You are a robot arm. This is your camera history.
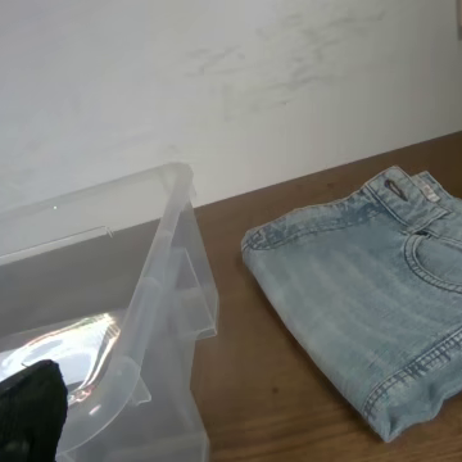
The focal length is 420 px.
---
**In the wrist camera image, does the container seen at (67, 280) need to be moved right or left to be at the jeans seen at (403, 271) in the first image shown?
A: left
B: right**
B

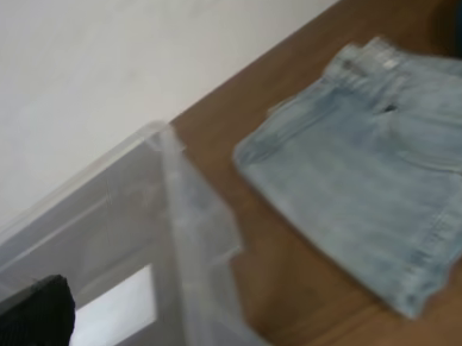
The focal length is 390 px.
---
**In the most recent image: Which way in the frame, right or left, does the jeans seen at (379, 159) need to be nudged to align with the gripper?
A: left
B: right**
A

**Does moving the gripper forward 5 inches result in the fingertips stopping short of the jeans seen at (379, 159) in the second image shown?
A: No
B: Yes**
B

